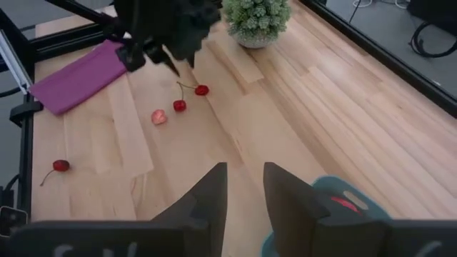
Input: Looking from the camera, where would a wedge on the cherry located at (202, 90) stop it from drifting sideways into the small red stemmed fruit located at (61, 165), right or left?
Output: left
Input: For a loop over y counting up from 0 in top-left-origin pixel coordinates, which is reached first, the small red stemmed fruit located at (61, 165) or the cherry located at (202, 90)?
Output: the cherry
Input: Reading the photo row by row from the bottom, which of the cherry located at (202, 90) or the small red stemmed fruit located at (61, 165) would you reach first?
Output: the small red stemmed fruit
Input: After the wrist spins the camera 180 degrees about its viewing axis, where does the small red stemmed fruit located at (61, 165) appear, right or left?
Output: right
